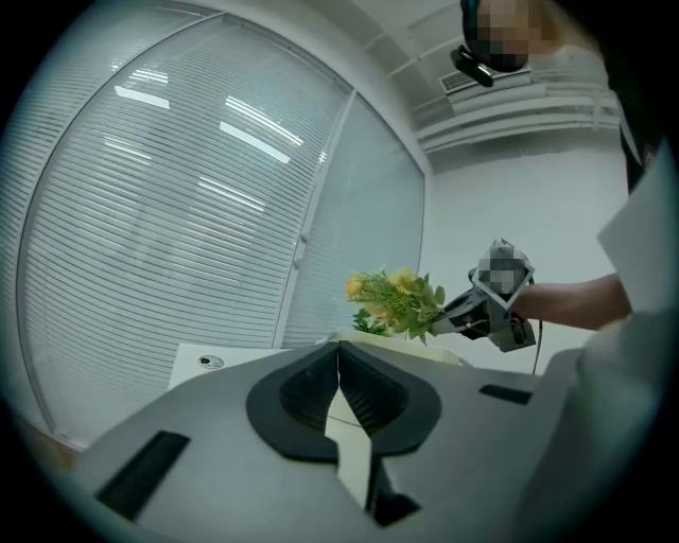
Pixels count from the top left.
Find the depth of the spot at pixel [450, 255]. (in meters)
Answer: 1.26 m.
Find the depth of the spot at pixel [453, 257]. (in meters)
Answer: 1.23 m.
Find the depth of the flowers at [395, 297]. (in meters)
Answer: 0.26 m.
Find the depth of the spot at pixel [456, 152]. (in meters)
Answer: 1.42 m.
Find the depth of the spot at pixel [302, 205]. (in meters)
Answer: 0.60 m.
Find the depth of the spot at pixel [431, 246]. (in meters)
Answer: 1.40 m.
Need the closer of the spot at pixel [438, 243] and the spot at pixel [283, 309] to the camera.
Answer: I'd say the spot at pixel [283, 309].
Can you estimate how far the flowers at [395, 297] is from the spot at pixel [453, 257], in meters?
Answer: approx 1.34 m
